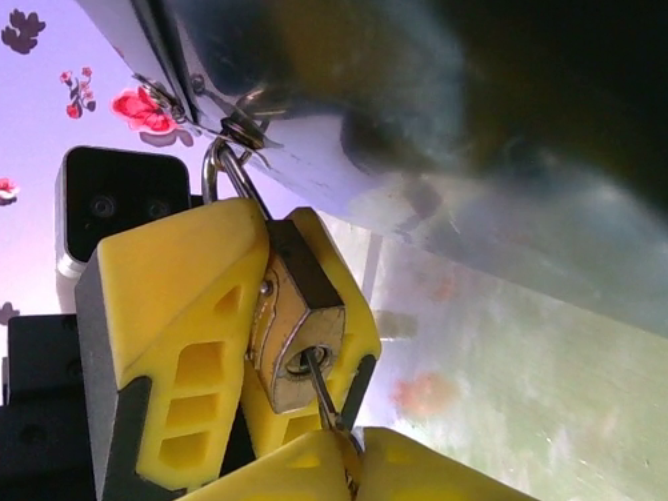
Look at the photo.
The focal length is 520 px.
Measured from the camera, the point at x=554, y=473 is 20.1 centimeters away.
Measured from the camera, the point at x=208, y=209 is 10.2 centimeters away.
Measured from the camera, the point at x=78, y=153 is 17.1 centimeters away.
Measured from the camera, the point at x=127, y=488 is 10.5 centimeters away.
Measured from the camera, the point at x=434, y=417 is 31.1 centimeters away.
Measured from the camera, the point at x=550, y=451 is 20.4 centimeters away.
